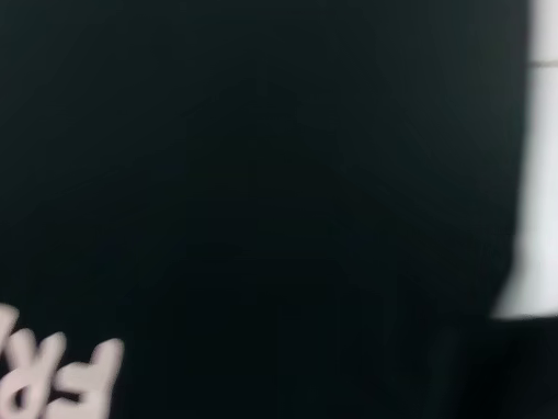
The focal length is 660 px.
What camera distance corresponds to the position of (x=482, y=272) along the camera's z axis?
291 mm

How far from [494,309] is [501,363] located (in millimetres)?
23

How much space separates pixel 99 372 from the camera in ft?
1.102

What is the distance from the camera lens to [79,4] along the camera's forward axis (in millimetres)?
498

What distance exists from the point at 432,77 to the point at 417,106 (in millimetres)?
19

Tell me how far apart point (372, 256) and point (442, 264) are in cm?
3.3

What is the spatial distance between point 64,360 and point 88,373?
0.018 meters

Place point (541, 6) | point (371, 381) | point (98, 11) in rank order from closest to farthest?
point (371, 381), point (541, 6), point (98, 11)

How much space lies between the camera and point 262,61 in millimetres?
401

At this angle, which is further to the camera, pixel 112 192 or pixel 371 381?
pixel 112 192

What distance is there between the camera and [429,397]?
27.3cm

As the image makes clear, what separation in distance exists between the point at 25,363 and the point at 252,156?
0.166m

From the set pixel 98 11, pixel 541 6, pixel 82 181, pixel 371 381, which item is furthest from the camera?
pixel 98 11

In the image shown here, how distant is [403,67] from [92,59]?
8.77 inches

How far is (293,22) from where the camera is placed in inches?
16.04

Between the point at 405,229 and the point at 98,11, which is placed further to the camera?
the point at 98,11

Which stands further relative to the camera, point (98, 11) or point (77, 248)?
point (98, 11)

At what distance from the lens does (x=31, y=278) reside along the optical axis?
0.384 metres

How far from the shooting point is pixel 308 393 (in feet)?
0.961

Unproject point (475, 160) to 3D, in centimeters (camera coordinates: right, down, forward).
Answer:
(9.3, -2.3, 31.8)

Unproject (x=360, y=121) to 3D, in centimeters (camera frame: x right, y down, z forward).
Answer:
(4.3, -4.7, 35.3)

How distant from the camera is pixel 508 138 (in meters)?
0.317

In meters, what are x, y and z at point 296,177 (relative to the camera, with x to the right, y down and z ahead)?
(0.009, -0.017, 0.351)
